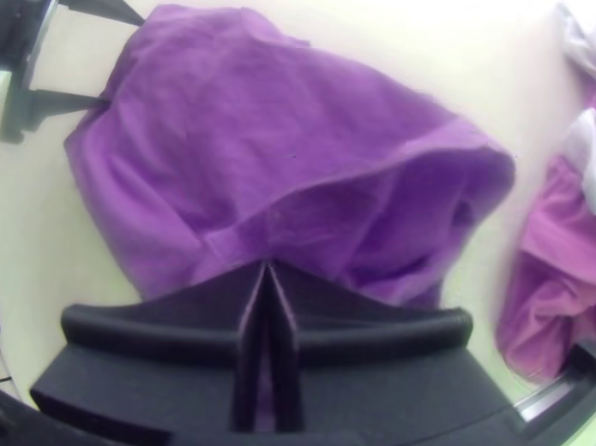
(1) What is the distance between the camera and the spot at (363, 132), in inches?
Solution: approx. 4.9 in
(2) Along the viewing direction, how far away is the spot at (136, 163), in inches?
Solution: approx. 5.6 in
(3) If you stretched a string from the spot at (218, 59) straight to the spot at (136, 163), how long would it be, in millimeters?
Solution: approx. 72 mm
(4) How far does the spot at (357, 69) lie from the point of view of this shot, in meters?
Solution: approx. 0.127 m
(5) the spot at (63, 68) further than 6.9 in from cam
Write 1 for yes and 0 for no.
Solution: 1
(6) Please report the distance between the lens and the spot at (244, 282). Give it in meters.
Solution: approx. 0.080 m
